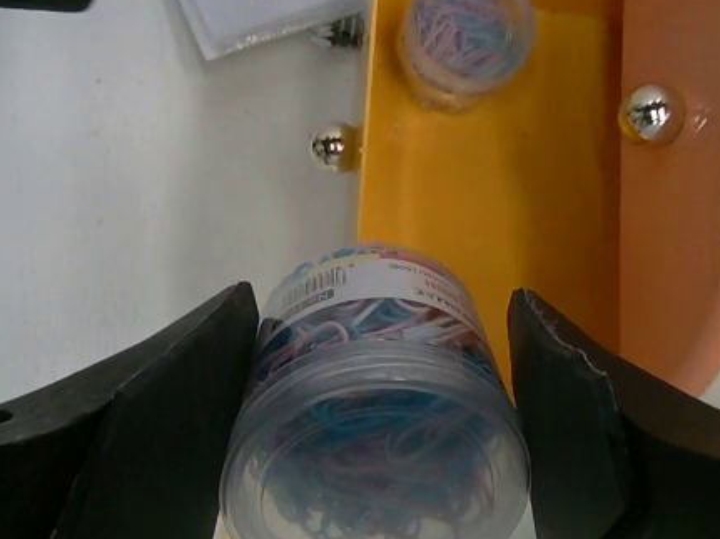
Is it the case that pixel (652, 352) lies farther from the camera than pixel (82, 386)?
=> yes
